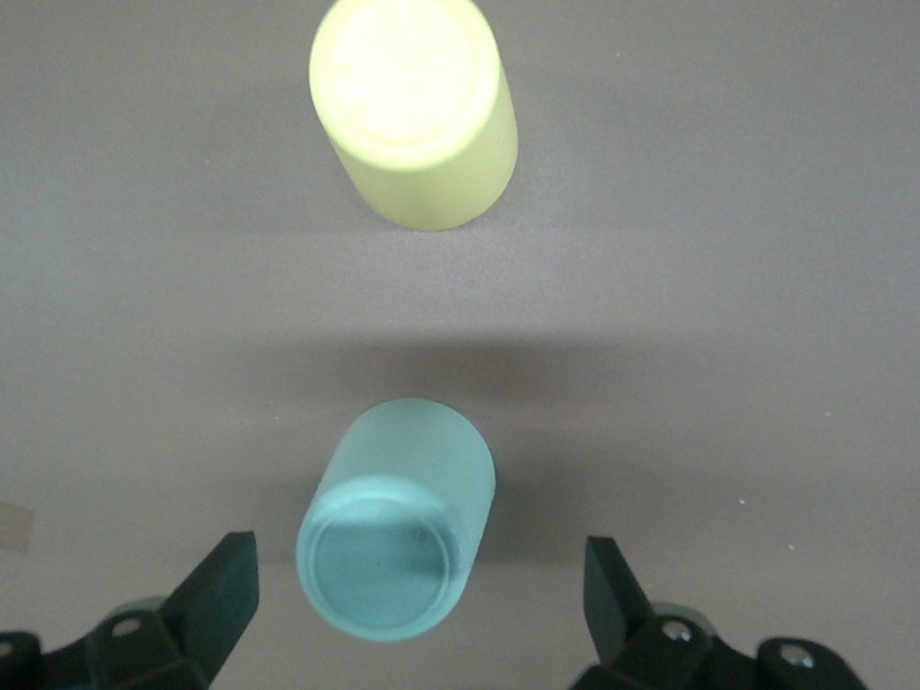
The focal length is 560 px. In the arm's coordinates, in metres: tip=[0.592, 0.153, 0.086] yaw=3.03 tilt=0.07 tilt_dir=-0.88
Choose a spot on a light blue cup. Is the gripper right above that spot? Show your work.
Light blue cup: at (394, 521)
Going straight down, the gripper lands at: (429, 540)
Gap right in the picture ≈ -0.011 m
Gap up in the picture ≈ 0.006 m
Picture right, in the arm's axes = (cos(yaw), sin(yaw)) = (cos(3.03), sin(3.03)) = (-0.994, 0.111)
Picture up, in the arm's axes = (-sin(yaw), cos(yaw)) = (-0.111, -0.994)
Move = gap right × picture right + gap up × picture up = -0.011 × (-0.994, 0.111) + 0.006 × (-0.111, -0.994) = (0.010, -0.007) m
Goal = tip + move = (0.592, 0.153) + (0.010, -0.007) = (0.602, 0.146) m
Distance to move = √(0.010² + (-0.007)²) = 0.012 m
Lined up (within 0.02 m)? 0.012 < 0.02, so yes
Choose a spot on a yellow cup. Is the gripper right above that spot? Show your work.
Yellow cup: at (410, 92)
Going straight down, the gripper lands at: (429, 540)
Gap right in the picture ≈ -0.004 m
Gap up in the picture ≈ 0.132 m
Picture right, in the arm's axes = (cos(yaw), sin(yaw)) = (cos(3.03), sin(3.03)) = (-0.994, 0.111)
Picture up, in the arm's axes = (-sin(yaw), cos(yaw)) = (-0.111, -0.994)
Move = gap right × picture right + gap up × picture up = -0.004 × (-0.994, 0.111) + 0.132 × (-0.111, -0.994) = (-0.011, -0.132) m
Goal = tip + move = (0.592, 0.153) + (-0.011, -0.132) = (0.581, 0.021) m
Distance to move = √((-0.011)² + (-0.132)²) = 0.132 m
Lined up (within 0.02 m)? 0.132 ≥ 0.02, so no
